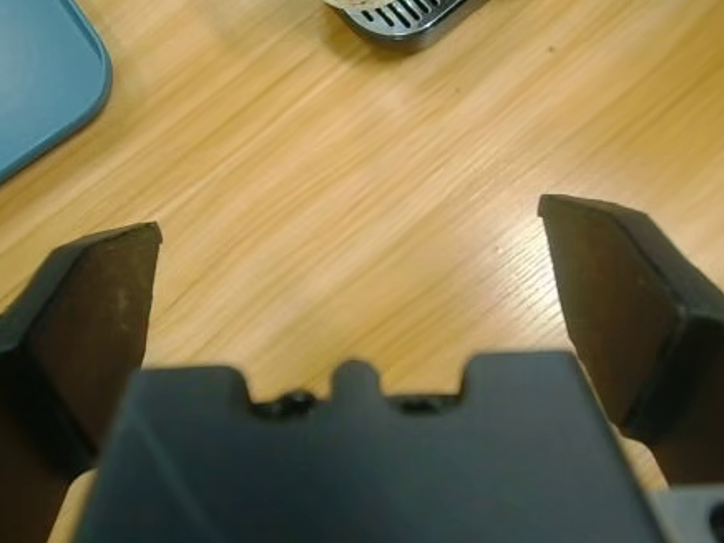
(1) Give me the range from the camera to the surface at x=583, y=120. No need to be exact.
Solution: 10 in
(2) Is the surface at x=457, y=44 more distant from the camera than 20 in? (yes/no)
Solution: no
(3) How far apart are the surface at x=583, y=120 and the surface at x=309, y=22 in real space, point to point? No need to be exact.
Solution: 6 in
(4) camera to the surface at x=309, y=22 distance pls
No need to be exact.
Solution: 11 in
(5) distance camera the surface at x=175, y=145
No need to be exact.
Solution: 11 in
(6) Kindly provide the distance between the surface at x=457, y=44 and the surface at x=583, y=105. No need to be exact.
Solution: 3 in
